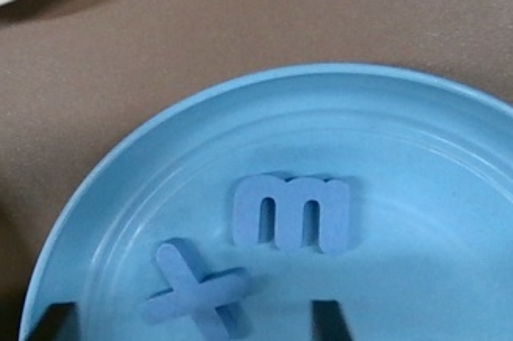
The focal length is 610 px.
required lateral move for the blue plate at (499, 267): right
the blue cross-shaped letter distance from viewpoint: 199 mm
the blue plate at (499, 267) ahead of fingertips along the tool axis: 22 mm
